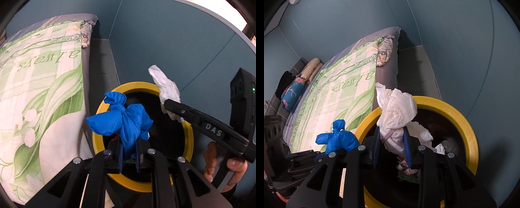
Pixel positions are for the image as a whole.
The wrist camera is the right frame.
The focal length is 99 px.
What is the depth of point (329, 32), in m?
1.179
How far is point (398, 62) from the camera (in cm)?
131.2
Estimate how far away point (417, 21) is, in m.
0.952
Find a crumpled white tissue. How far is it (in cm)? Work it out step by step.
Pixel: (398, 111)
Edges: (377, 123), (417, 111)
Apparent span = √((417 − 377)² + (123 − 111)²) = 42 px
Physical span ≈ 5.2 cm
Distance = focal length × physical span / apparent span = 99 × 5.2 / 42 = 12.3 cm
